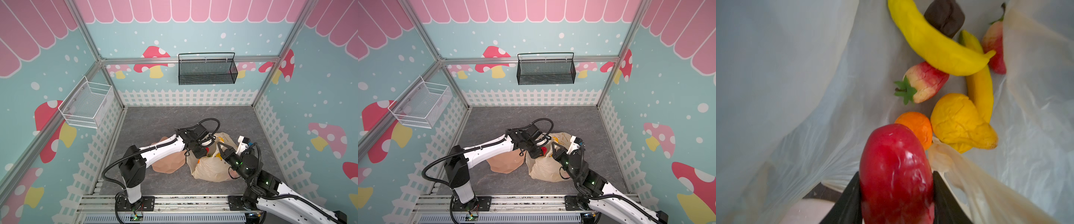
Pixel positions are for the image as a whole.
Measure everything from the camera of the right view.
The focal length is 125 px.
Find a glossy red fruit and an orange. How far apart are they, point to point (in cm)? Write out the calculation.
Glossy red fruit: pixel (890, 151), depth ~ 7.3 cm
Orange: pixel (917, 126), depth ~ 17.2 cm
Offset across the image ~ 3.2 cm
Depth offset = 17.2 - 7.3 = 9.9 cm
Straight-line distance = sqrt(offset across the image**2 + depth offset**2) = sqrt(3.2**2 + 9.9**2) = 10.4 cm
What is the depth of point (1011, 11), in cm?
13.7
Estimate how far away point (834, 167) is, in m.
0.206
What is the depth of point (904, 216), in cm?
6.5
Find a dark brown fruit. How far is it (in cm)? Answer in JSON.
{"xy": [944, 15], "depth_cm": 15.6}
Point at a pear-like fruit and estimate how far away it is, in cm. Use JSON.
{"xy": [957, 124], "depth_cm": 15.3}
